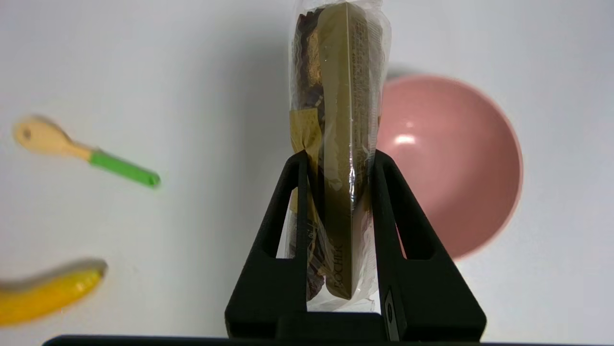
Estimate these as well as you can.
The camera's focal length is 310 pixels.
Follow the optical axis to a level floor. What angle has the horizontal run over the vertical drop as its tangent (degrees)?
7

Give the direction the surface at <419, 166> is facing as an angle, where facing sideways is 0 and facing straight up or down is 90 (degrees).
86

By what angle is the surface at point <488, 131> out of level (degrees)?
71

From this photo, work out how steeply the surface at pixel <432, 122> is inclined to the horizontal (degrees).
49

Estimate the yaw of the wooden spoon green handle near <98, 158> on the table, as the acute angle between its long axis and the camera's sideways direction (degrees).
20

